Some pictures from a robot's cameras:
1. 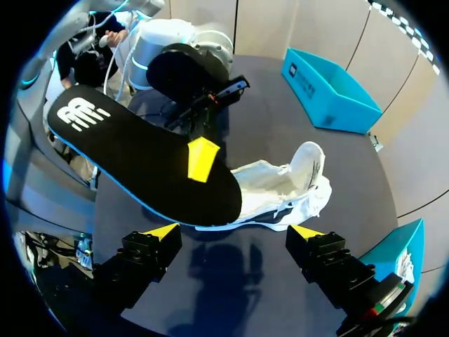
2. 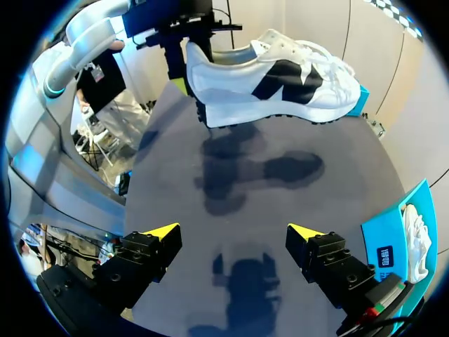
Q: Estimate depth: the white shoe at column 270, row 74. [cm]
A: 13.8 cm.
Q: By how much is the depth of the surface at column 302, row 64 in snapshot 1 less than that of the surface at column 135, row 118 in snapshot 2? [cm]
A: 68.1 cm.
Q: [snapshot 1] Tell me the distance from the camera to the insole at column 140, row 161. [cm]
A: 9.6 cm.
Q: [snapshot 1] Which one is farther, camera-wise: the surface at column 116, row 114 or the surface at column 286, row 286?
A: The surface at column 286, row 286.
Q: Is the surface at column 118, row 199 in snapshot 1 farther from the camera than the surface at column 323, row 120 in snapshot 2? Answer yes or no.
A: Yes.
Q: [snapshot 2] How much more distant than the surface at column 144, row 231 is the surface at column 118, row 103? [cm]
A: 53.9 cm.
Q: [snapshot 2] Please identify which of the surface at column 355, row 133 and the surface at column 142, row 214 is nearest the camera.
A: The surface at column 142, row 214.
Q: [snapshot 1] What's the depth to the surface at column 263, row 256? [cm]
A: 24.4 cm.
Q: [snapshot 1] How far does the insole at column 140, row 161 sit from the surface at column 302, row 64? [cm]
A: 56.0 cm.
